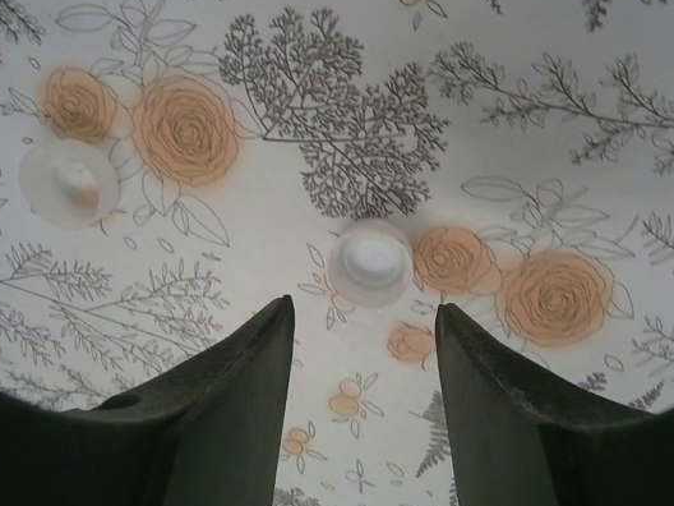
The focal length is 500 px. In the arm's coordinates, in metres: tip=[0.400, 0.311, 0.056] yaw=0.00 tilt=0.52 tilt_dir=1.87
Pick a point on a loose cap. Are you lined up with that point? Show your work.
Loose cap: at (369, 262)
Spot straight below the gripper: (380, 268)
Gap right in the picture ≈ -0.005 m
Gap up in the picture ≈ 0.002 m
Picture right, in the arm's axes = (cos(yaw), sin(yaw)) = (cos(0.00), sin(0.00)) = (1.000, 0.000)
Picture up, in the arm's axes = (-sin(yaw), cos(yaw)) = (0.000, 1.000)
Move = gap right × picture right + gap up × picture up = -0.005 × (1.000, 0.000) + 0.002 × (0.000, 1.000) = (-0.005, 0.002) m
Target = tip + move = (0.400, 0.311) + (-0.005, 0.002) = (0.395, 0.313) m
Length of the move = √((-0.005)² + 0.002²) = 0.005 m
Lined up (within 0.02 m)? 0.005 < 0.02, so yes
